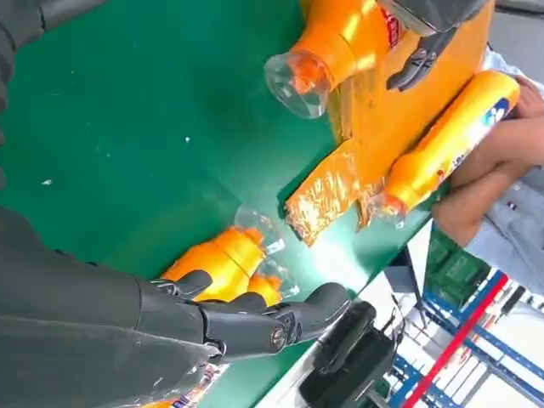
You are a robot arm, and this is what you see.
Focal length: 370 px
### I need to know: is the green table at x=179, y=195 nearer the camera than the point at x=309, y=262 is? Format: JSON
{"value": true}

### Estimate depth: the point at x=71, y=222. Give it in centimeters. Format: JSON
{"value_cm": 27.1}

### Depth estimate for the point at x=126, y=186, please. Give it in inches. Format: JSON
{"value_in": 11.3}

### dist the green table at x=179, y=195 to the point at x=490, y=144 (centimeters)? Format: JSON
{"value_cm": 55.8}

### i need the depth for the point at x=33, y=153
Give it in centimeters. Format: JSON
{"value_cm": 23.0}

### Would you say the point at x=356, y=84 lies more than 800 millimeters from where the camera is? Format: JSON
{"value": false}

